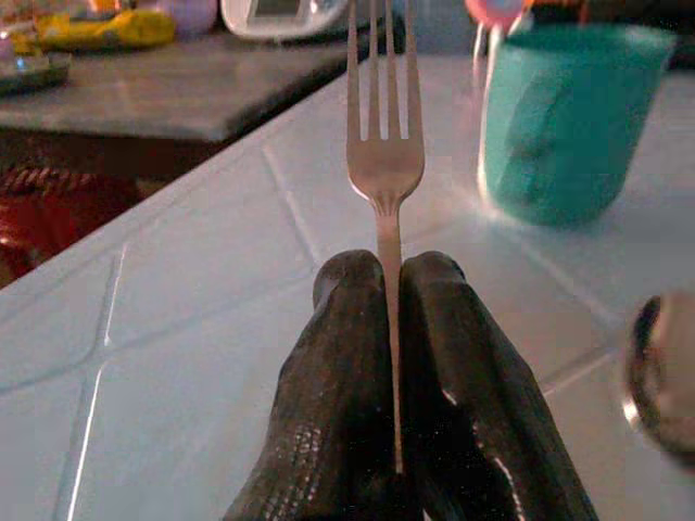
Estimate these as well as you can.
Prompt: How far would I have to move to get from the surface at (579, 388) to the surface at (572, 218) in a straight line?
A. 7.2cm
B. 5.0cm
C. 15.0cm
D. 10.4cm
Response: D.

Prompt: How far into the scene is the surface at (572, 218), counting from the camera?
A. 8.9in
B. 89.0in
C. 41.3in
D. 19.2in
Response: A.

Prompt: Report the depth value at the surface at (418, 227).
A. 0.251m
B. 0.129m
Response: A.

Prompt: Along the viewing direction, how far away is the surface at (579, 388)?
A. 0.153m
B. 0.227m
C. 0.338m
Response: A.

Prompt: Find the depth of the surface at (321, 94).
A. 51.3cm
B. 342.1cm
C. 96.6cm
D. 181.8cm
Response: A.

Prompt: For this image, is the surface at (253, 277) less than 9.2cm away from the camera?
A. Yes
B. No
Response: B.

